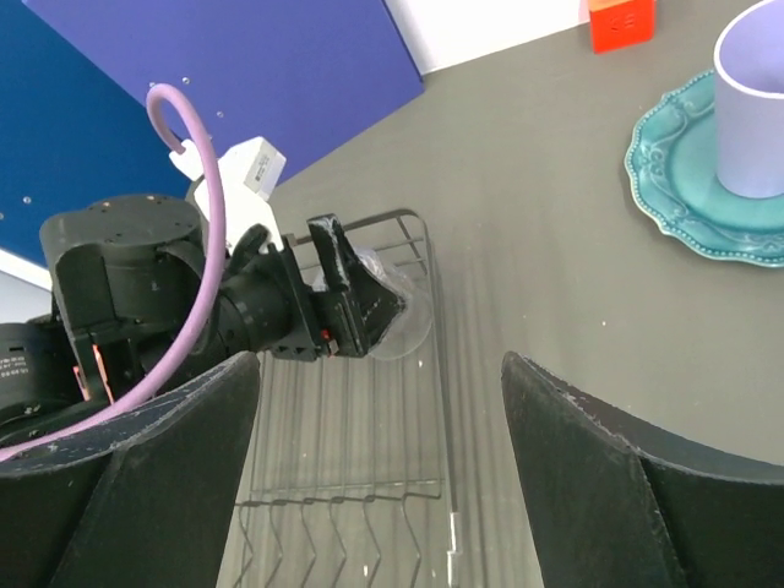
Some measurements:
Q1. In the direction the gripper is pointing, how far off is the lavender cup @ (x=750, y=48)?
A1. 26.2 cm

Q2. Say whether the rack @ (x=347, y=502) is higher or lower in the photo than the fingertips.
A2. lower

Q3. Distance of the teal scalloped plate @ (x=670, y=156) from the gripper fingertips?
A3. 40.9 cm

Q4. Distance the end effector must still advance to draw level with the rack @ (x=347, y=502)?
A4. 5.8 cm

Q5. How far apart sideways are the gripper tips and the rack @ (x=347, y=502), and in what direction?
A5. left by 3.7 cm

